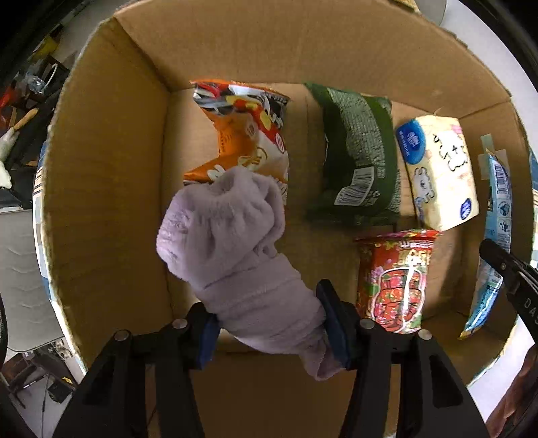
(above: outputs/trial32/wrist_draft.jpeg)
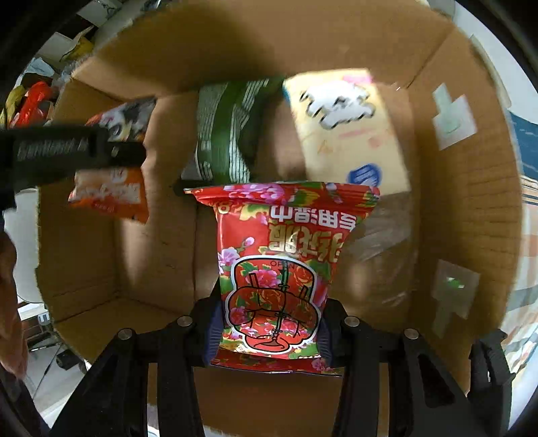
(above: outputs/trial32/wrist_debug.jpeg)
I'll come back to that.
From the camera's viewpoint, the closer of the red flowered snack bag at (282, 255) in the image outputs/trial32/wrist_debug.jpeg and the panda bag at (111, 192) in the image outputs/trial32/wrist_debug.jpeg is the red flowered snack bag.
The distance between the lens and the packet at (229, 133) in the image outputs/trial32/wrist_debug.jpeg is 12.3 centimeters.
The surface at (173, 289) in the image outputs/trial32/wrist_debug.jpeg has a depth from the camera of 17.9 centimeters.
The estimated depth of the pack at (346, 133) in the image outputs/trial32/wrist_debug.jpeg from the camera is 10.8 centimeters.
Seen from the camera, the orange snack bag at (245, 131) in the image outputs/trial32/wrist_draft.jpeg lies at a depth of 9.4 centimeters.
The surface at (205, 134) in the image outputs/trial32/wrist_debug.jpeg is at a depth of 12.4 centimeters.
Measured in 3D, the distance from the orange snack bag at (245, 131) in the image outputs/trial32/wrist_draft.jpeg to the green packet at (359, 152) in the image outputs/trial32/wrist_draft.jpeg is 6.7 centimeters.
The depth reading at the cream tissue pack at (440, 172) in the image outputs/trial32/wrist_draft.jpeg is 11.1 centimeters.
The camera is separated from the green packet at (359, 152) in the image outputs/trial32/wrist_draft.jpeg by 10.9 centimeters.
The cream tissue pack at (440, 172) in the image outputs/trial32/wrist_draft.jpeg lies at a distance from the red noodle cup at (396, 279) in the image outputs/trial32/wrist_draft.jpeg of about 8.9 centimeters.
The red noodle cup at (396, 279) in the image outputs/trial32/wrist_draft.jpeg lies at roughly 13.5 centimeters from the camera.
